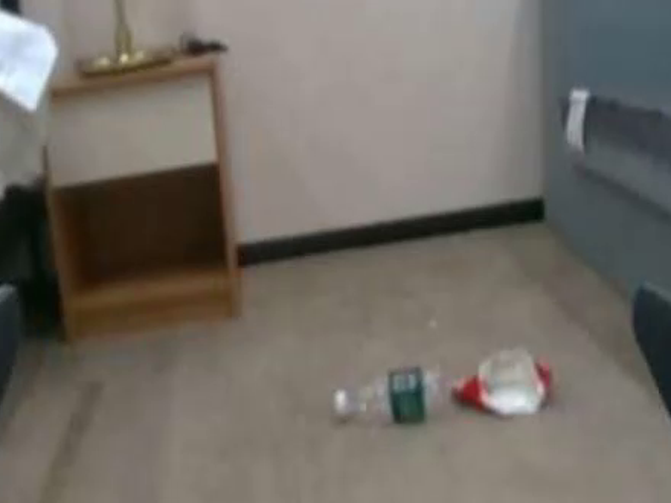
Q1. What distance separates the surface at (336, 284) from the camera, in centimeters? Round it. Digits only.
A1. 183

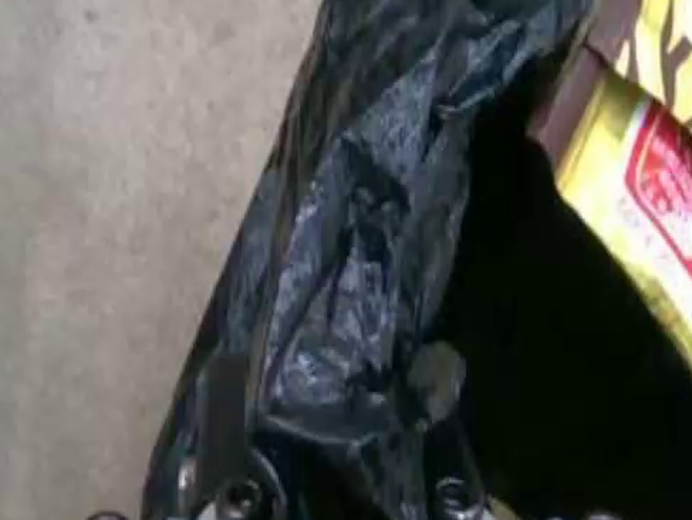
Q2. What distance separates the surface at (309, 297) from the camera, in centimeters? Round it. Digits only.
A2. 10

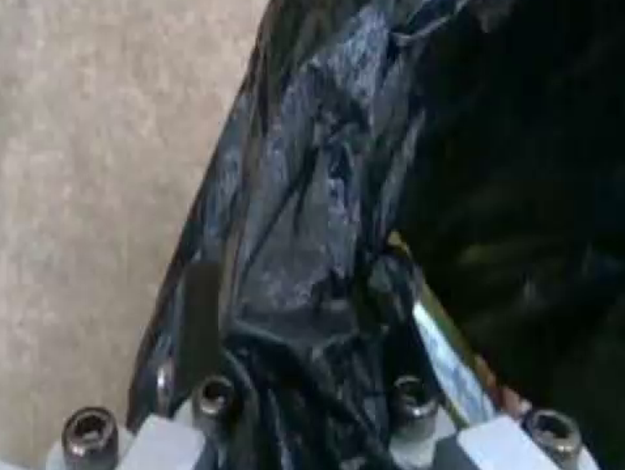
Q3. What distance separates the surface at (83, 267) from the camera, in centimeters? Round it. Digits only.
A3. 41

